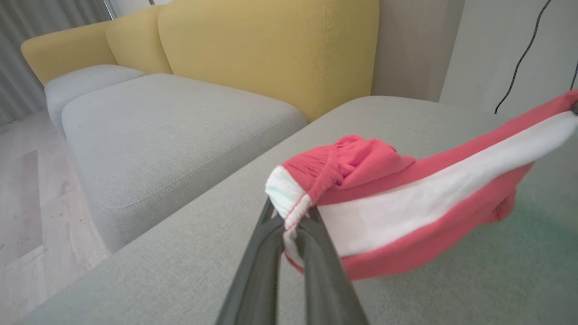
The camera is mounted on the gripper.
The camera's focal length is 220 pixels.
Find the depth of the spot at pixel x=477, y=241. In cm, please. Close to 21.8cm.
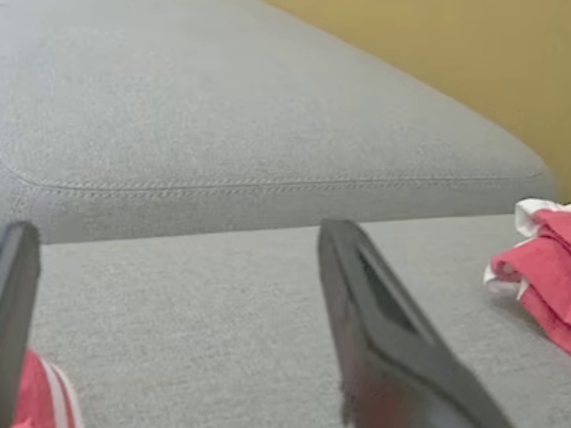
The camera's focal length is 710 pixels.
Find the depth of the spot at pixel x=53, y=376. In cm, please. Close to 21.3cm.
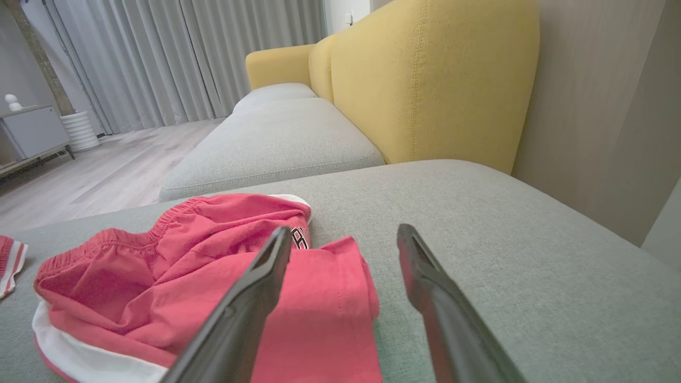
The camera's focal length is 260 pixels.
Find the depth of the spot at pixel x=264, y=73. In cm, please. Close to 251.1cm.
